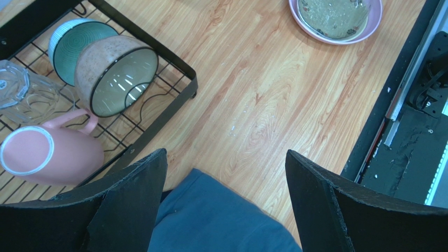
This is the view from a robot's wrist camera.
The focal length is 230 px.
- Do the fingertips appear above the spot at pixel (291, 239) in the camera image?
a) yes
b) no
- a
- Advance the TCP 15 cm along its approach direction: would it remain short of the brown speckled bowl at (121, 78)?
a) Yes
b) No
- a
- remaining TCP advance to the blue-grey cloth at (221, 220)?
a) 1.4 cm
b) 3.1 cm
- b
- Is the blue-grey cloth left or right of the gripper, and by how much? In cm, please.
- Left: 0.9 cm
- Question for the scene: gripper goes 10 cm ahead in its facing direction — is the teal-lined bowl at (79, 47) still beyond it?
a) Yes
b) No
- a
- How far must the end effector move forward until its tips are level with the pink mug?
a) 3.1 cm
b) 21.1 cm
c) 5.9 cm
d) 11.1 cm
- c
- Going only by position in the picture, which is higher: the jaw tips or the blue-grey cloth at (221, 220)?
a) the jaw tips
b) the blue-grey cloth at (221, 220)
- a
